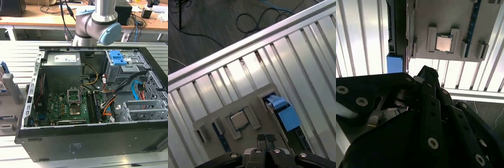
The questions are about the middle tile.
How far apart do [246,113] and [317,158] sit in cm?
23.2

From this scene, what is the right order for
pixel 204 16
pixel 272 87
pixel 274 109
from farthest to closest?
pixel 204 16 → pixel 272 87 → pixel 274 109

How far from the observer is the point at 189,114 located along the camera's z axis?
13.68 inches

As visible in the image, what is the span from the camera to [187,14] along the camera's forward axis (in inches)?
47.32

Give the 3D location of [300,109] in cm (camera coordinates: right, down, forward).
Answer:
(11.2, 6.0, 34.4)

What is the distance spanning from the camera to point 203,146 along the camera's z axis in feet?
1.101

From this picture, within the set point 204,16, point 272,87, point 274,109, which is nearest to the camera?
point 274,109

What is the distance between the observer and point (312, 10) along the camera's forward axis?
13.66 inches

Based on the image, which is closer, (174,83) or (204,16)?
(174,83)

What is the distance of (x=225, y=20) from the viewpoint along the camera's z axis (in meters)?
1.202

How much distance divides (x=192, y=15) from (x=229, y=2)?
12.33 inches

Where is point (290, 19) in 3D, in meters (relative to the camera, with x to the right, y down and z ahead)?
(0.090, -0.152, 0.348)

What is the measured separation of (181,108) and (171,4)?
3.925ft

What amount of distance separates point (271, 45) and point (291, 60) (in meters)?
0.057

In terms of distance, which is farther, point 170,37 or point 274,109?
point 170,37

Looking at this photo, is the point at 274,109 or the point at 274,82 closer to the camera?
the point at 274,109

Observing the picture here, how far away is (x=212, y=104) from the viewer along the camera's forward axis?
34.6 cm

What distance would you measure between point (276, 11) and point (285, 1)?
11.7cm

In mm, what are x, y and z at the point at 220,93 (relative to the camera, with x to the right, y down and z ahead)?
(-73, 22, 348)

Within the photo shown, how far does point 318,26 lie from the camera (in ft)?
1.158

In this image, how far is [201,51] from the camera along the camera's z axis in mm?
1199

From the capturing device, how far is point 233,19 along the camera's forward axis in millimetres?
1202

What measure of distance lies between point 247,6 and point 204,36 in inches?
16.65
